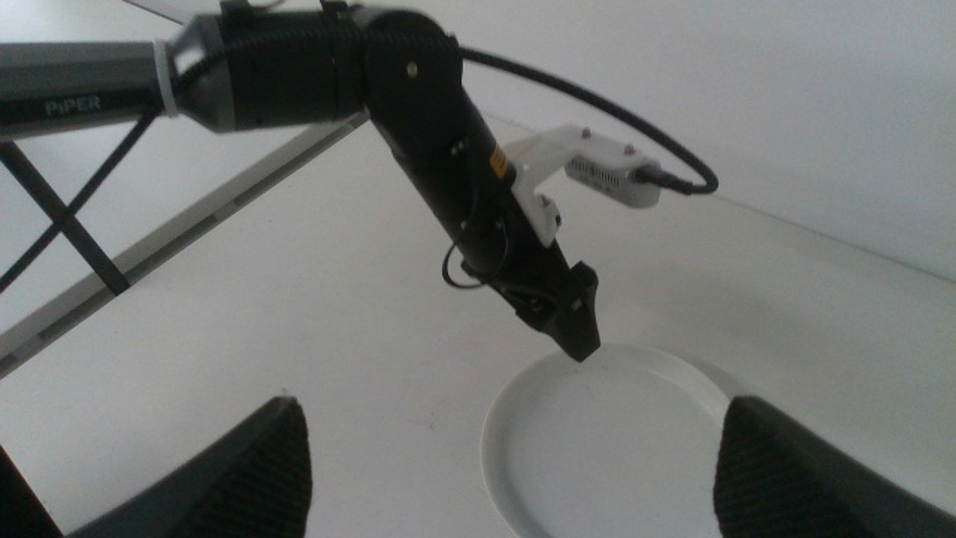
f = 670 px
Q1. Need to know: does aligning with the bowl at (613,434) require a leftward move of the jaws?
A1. no

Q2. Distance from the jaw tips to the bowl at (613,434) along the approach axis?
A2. 0.34 meters

